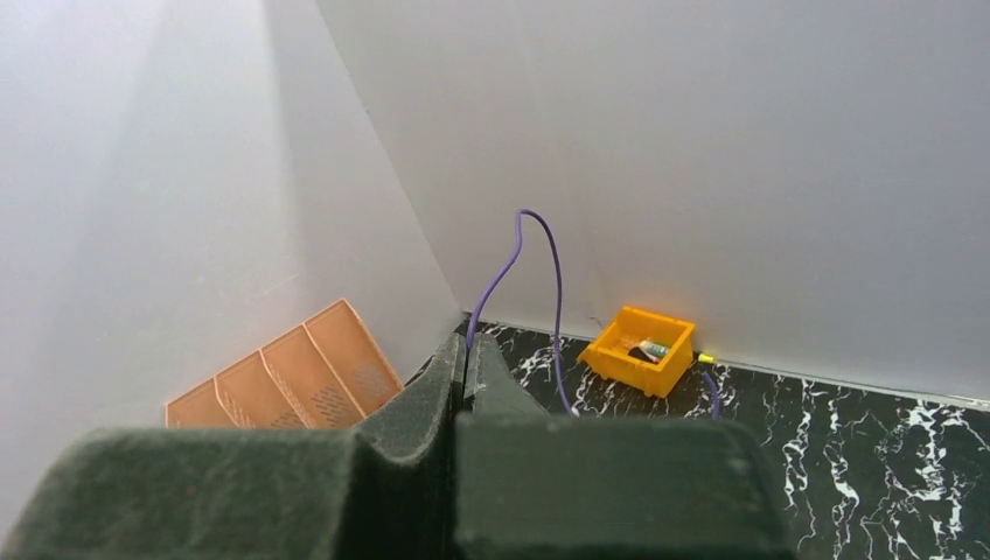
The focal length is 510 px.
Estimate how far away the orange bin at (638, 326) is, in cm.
92.6
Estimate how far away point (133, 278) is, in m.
0.73
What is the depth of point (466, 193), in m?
0.99
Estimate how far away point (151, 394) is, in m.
0.77
